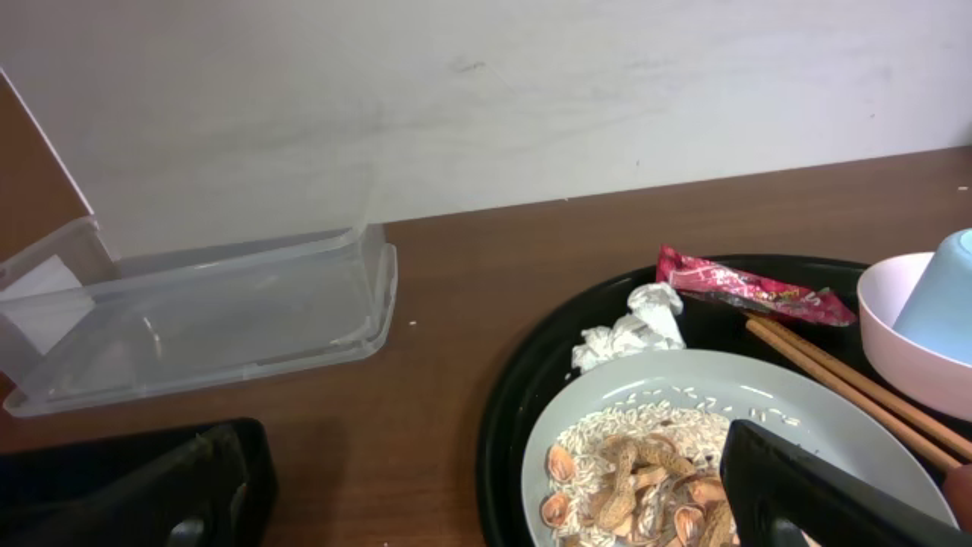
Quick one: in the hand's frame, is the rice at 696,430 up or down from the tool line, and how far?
In the end effector's frame, the vertical correction needed to align with the rice at 696,430 is 0.126m down.
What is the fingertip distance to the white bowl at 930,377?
That's about 0.291m.
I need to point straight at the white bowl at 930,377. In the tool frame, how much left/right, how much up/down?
Move the gripper 0.237m to the right and 0.093m down.
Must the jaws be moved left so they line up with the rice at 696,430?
no
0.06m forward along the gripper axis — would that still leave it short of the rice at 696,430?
yes
